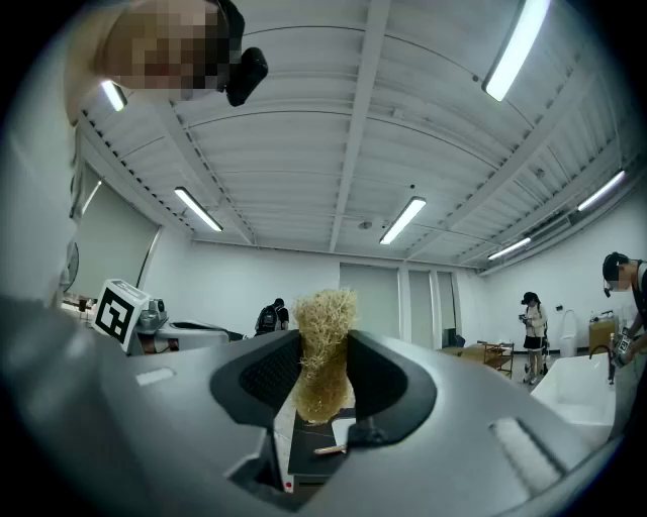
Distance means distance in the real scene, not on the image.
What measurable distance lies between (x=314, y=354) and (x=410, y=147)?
1833 millimetres

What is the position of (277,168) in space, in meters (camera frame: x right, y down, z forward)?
(-0.597, -1.055, 1.640)

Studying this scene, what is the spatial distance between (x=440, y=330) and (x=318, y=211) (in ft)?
12.724

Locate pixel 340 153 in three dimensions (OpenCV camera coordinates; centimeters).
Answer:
(13.6, -107.2, 142.8)

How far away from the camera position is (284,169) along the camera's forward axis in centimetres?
165.3

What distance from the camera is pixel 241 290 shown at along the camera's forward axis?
124.65 inches

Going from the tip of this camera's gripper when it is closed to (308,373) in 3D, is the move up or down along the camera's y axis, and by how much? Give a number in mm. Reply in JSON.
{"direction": "down", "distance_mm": 35}

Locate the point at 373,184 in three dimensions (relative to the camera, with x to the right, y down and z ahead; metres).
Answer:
(0.582, -0.901, 1.774)

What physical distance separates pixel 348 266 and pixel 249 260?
2.389 meters

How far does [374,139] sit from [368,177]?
48.3 centimetres

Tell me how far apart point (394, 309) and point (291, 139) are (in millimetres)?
3716

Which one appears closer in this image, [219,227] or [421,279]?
[219,227]

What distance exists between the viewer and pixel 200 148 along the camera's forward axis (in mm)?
1283

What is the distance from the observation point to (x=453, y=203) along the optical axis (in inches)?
71.34

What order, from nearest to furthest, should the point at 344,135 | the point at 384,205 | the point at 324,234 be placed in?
1. the point at 344,135
2. the point at 384,205
3. the point at 324,234

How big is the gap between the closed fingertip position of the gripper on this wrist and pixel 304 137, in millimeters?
1702

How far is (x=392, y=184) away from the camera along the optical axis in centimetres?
172.6

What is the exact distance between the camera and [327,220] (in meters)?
2.630

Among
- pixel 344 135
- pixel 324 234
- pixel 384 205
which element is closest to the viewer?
pixel 344 135

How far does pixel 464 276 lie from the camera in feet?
11.293

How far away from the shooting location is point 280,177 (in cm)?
178.0

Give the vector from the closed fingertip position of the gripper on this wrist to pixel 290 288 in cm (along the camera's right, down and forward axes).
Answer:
(-80.1, 66.8, 317.0)

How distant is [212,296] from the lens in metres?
3.041

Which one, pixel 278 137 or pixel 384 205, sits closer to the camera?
pixel 278 137

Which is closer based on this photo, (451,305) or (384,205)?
(384,205)

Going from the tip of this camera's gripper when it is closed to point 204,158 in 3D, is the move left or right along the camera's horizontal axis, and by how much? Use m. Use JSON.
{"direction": "left", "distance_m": 1.535}

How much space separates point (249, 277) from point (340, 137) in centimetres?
324.5
